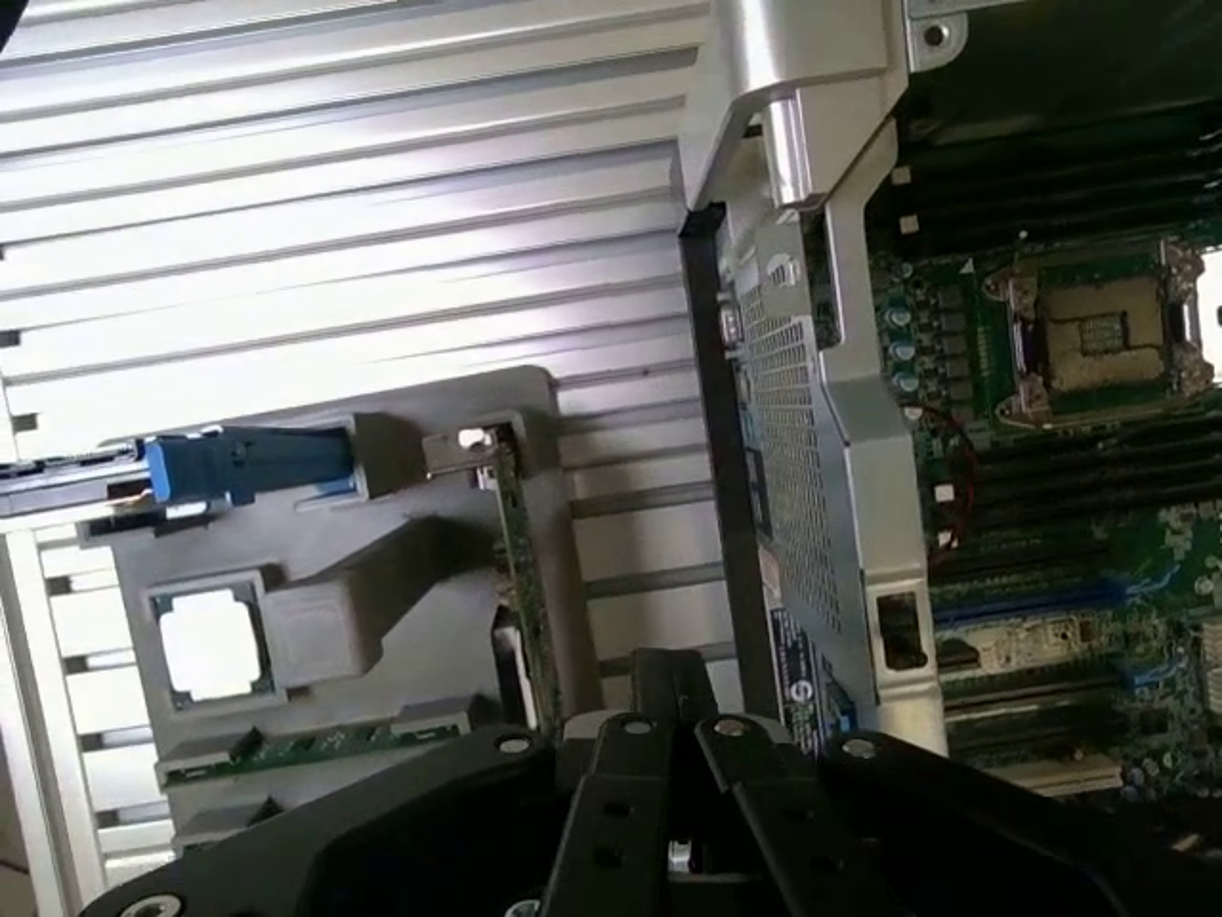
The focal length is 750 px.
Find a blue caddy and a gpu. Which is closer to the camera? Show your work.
Blue caddy: at (251, 465), depth: about 23.2 cm
Gpu: at (518, 575), depth: about 27.8 cm
Compare the depths: 23.2 < 27.8
Answer: blue caddy
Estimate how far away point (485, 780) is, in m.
0.096
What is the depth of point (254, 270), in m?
0.354
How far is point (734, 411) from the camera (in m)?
0.337
